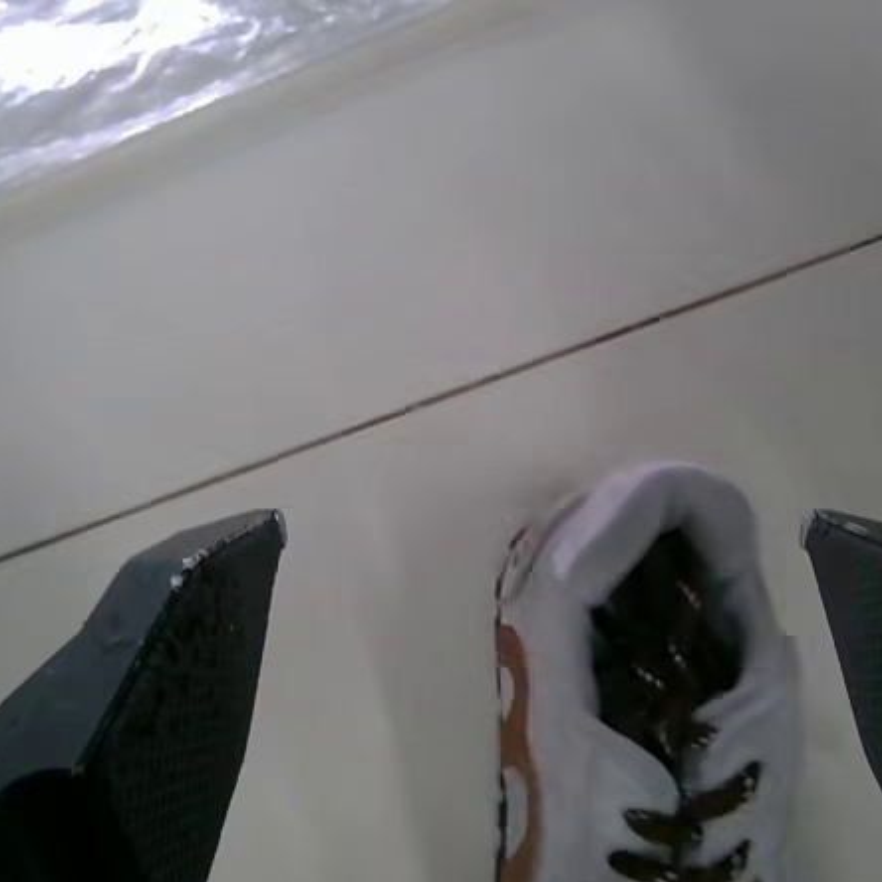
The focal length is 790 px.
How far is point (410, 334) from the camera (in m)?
0.213
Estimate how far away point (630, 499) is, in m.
0.154
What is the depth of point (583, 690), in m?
0.152
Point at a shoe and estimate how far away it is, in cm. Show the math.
Pixel: (648, 660)
Opposite edges: (501, 708), (797, 708)
Size in pixels = 797 - 501 = 296 px
Actual size ~ 5.9 cm
Distance from the camera = focal length * actual size / size in pixels = 790 * 5.9 / 296 = 15.7 cm
